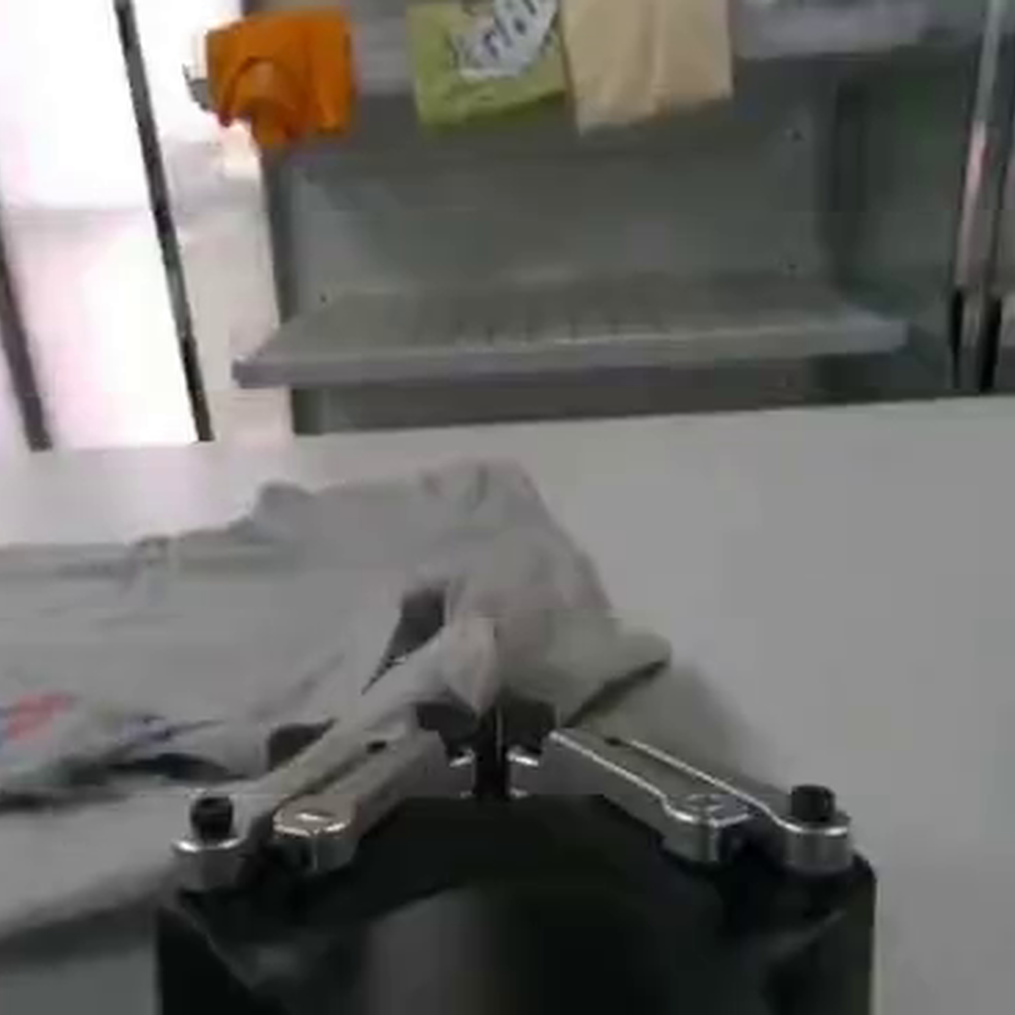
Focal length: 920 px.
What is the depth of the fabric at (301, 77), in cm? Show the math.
Physical size ≈ 18.3 cm
Endpoints: (209, 88), (352, 72)
Size in the image = sqrt((352 - 209)^2 + (88 - 72)^2) = 144 px
Depth = focal length * physical size / size in the image = 920 * 18.3 / 144 = 116.9 cm
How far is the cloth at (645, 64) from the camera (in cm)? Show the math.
Physical size ≈ 19.2 cm
Endpoints: (569, 64), (732, 64)
Size in the image = 732 - 569 = 163 px
Depth = focal length * physical size / size in the image = 920 * 19.2 / 163 = 108.4 cm
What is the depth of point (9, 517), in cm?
63.7
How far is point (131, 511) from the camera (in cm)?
62.8
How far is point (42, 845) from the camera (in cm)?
30.1
